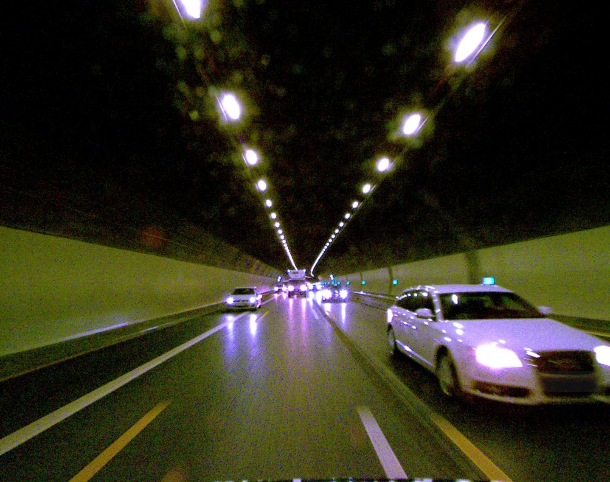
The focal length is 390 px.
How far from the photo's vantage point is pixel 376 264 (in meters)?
47.9

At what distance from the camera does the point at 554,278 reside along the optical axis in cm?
1500

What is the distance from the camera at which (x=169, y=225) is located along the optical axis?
17.7 metres

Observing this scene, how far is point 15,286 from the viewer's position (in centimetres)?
937

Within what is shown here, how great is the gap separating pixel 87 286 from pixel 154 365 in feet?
19.9

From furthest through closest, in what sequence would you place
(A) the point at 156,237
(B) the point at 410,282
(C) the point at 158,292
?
(B) the point at 410,282 → (C) the point at 158,292 → (A) the point at 156,237

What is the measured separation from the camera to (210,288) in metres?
29.7

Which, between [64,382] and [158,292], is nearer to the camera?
[64,382]

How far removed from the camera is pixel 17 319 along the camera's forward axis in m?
9.27

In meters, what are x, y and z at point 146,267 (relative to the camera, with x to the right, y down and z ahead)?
(-7.12, 1.21, 17.19)

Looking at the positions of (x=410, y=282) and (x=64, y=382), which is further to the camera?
(x=410, y=282)

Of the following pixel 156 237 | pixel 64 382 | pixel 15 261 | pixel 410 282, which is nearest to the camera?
pixel 64 382

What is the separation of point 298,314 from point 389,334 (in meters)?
12.4

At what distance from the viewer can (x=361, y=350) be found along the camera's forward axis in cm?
902

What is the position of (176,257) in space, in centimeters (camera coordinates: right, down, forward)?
(-694, 94, 2077)

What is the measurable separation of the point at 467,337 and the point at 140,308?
14.4m

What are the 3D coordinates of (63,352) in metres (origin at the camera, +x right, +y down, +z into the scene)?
(-6.14, 2.84, 9.43)

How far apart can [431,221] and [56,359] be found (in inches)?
833

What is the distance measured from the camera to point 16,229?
9208 mm

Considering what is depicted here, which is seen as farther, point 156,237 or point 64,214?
point 156,237

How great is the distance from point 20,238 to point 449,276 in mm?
23127

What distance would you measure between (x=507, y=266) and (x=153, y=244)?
16.4m

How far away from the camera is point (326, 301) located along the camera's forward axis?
31.3 metres
